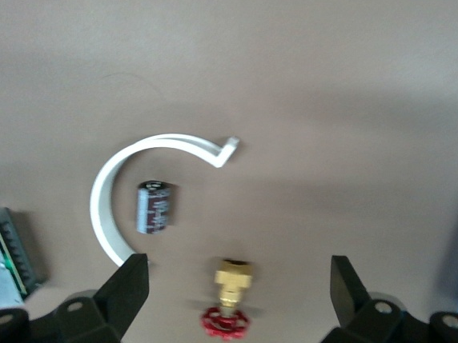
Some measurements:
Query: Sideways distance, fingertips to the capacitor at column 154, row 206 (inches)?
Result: Left 3.7 inches.
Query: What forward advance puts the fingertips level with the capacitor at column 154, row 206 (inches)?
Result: Roughly 5.6 inches.
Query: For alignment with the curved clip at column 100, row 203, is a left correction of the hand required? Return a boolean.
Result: True
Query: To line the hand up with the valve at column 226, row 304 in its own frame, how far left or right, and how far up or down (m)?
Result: Left 0.023 meters, down 0.110 meters.
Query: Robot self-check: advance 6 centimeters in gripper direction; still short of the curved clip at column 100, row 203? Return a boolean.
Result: True
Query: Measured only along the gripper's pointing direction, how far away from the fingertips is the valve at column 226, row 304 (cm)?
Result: Roughly 15.2 centimeters.
